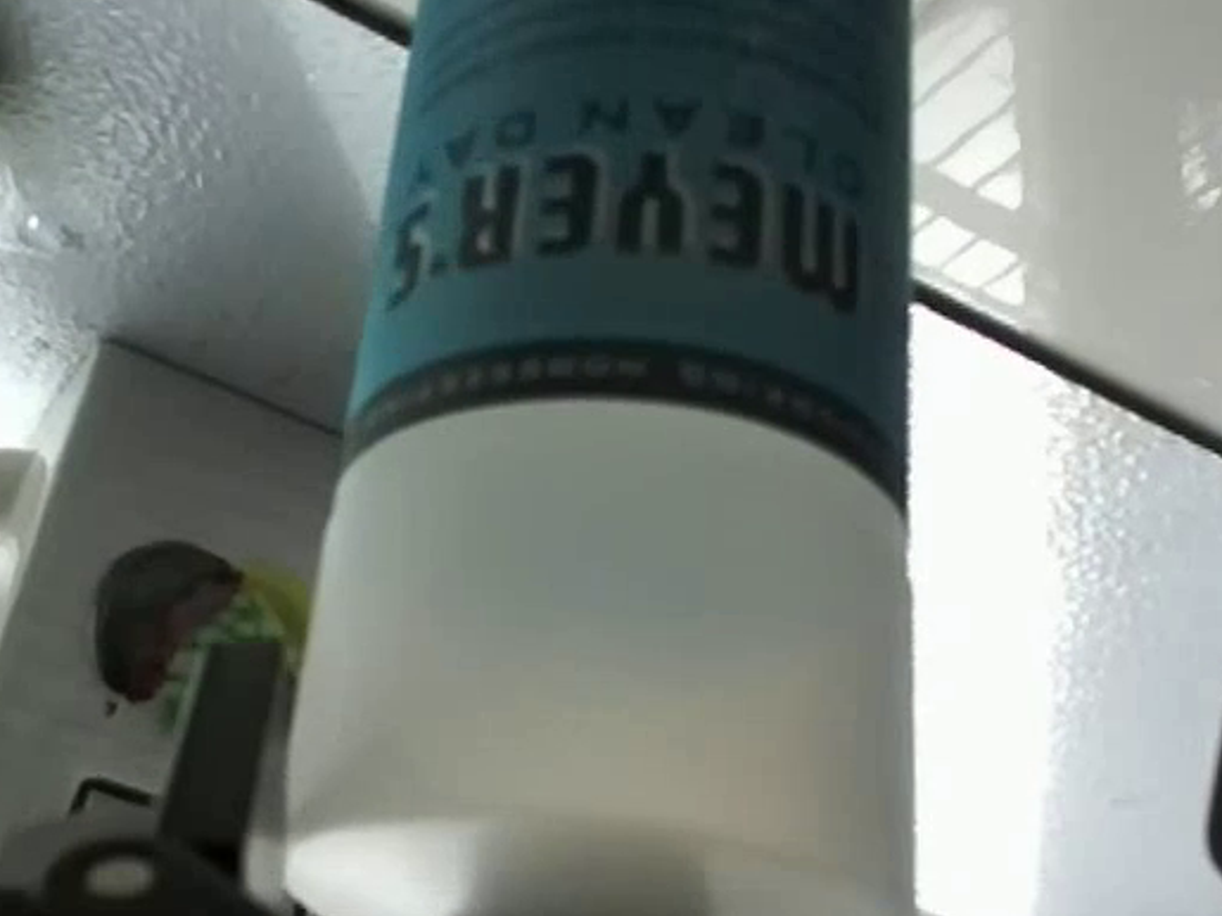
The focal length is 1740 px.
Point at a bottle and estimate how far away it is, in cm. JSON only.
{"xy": [596, 762], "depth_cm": 15.0}
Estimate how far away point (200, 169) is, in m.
0.357
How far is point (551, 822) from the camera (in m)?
0.150
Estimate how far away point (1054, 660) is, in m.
0.472
